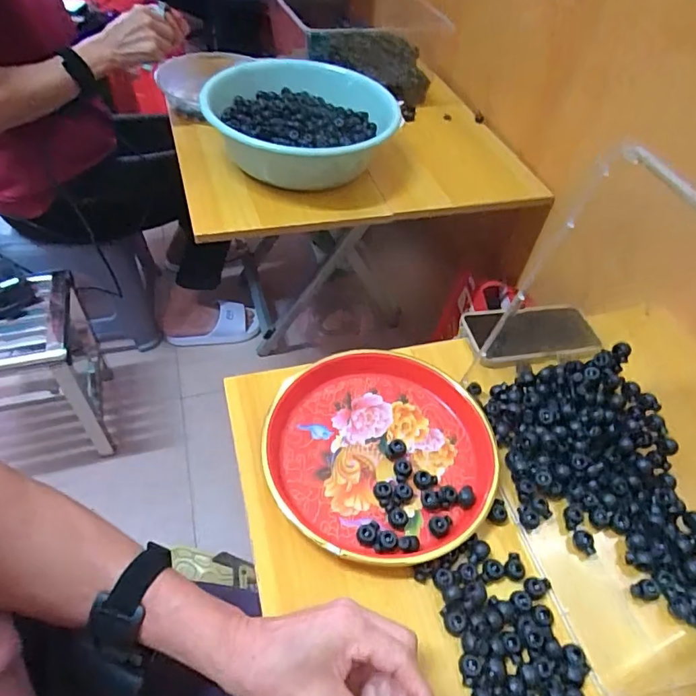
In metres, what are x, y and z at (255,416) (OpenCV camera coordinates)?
(-0.092, 0.068, 0.497)

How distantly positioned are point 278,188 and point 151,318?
50.8 centimetres

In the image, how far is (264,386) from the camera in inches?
20.39

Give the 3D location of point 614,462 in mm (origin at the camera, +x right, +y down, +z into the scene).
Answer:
(253, 109, 476)

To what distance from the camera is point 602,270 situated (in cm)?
72.3

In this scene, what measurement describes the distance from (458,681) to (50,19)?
2.807 feet

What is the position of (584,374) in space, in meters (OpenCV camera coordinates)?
(0.237, 0.027, 0.501)

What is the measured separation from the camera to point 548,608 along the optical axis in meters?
0.409

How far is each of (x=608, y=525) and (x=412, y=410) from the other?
208mm

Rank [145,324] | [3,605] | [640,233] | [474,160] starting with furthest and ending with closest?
[145,324] → [474,160] → [640,233] → [3,605]

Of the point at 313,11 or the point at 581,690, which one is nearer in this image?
the point at 581,690

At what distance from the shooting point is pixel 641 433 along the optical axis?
18.67 inches

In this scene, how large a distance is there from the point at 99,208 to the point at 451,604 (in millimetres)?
801

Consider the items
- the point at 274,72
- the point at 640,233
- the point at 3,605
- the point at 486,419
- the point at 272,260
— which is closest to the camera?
the point at 3,605

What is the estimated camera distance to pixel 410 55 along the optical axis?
89.4cm

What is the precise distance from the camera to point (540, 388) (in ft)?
1.701

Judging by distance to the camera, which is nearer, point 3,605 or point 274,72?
point 3,605

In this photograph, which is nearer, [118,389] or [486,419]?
[486,419]

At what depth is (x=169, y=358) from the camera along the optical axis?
1097 mm

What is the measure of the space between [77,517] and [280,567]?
0.545 feet

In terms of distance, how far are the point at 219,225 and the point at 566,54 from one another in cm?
62.4

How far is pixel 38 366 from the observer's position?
0.731m

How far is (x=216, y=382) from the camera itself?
1080 millimetres
